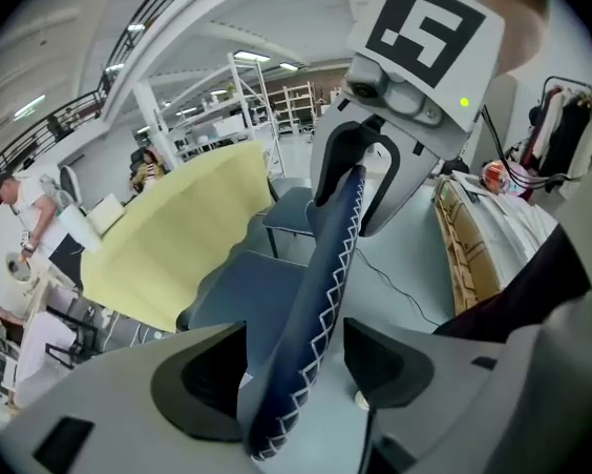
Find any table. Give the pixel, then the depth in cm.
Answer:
x=177, y=241, 56.7 centimeters
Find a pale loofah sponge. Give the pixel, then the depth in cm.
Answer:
can't see any pale loofah sponge
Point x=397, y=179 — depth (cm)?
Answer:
11.0
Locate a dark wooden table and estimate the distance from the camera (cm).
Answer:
not visible
